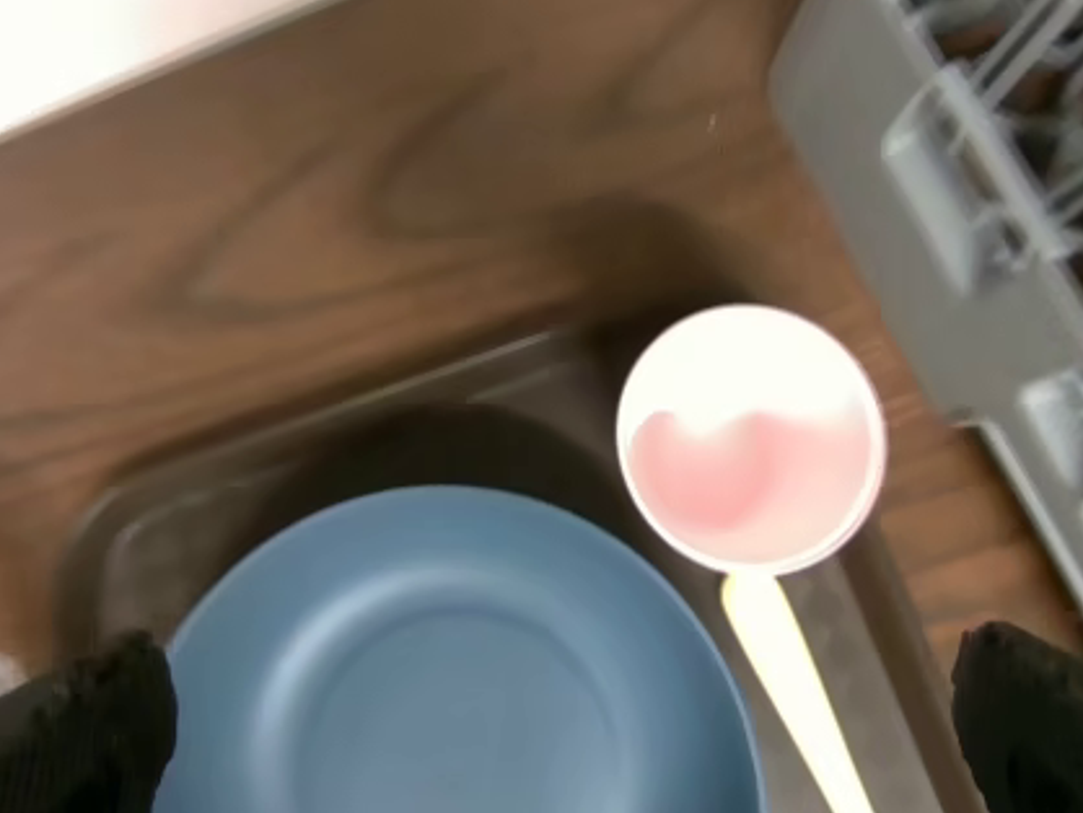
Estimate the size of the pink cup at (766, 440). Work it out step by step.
Physical size ≈ 7.6 cm
Edge pixels: (617, 440), (884, 440)
Size in the image = 884 − 617 = 267 px
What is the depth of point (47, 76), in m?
0.349
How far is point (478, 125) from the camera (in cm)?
36.0
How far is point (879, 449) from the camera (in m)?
0.238
